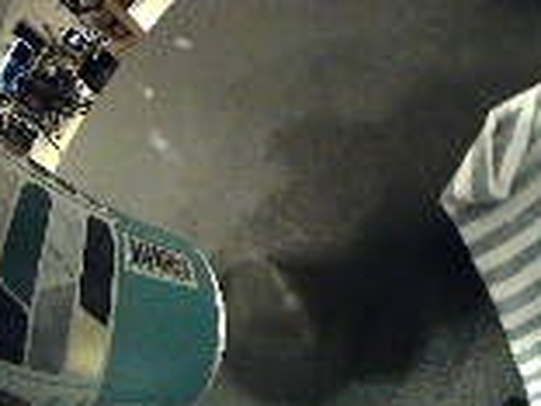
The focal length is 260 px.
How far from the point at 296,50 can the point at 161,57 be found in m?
0.193

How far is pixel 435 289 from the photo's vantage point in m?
0.092

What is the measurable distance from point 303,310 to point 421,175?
0.265 feet

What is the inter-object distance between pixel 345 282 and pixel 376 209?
0.114 feet

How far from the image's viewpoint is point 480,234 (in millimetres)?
72

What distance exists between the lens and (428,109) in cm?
10.7

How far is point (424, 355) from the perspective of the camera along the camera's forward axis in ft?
0.288

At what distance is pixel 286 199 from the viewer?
0.137m

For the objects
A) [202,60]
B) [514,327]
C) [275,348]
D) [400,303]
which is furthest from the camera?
[202,60]

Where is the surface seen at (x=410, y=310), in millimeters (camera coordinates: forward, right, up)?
(95, 53, -46)

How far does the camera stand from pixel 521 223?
0.210ft

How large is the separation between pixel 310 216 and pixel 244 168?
5.2 centimetres

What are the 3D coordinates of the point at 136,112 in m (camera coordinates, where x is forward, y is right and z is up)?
(0.250, -0.143, 0.086)

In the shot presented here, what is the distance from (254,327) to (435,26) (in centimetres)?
19.7

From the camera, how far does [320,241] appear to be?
0.400ft

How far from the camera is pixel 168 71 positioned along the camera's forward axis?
244 mm

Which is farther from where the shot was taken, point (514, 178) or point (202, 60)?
point (202, 60)

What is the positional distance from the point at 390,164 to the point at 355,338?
0.257 ft

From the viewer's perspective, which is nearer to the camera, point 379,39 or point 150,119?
point 379,39

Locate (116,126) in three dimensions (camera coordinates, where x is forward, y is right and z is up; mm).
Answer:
(267, -177, 75)

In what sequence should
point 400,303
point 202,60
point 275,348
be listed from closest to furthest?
point 400,303 → point 275,348 → point 202,60

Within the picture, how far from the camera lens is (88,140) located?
0.993 feet

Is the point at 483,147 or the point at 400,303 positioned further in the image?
the point at 400,303
